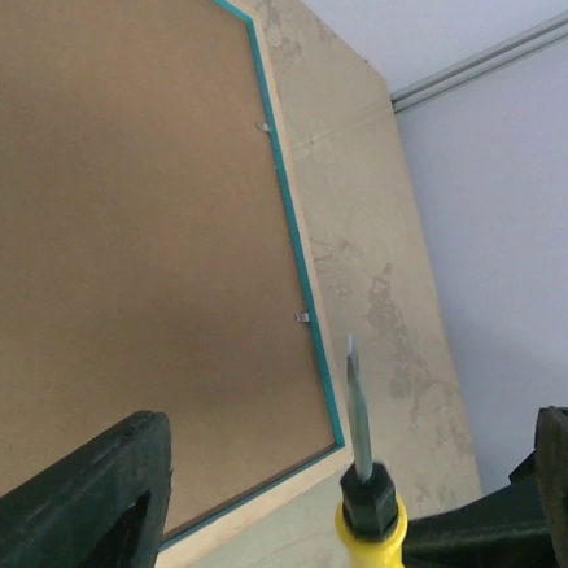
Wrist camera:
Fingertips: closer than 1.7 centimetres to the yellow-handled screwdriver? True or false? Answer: False.
